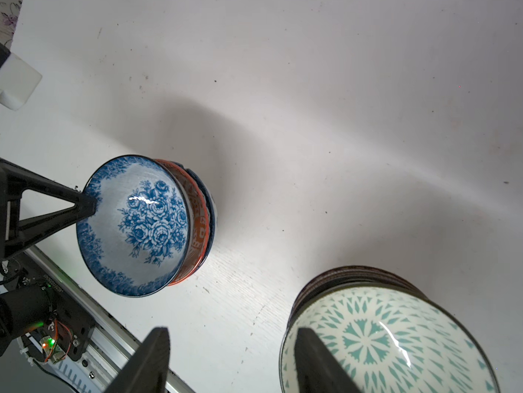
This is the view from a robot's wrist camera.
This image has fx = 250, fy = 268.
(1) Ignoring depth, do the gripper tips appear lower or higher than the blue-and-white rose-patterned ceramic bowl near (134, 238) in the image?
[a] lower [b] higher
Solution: [a] lower
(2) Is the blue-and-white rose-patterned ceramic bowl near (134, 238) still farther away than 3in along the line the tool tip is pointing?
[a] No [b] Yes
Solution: [b] Yes
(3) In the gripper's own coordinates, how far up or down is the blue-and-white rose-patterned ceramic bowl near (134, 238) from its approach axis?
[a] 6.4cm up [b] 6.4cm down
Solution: [b] 6.4cm down
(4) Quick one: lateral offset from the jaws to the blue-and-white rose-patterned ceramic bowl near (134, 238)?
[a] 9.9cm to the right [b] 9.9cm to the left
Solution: [b] 9.9cm to the left
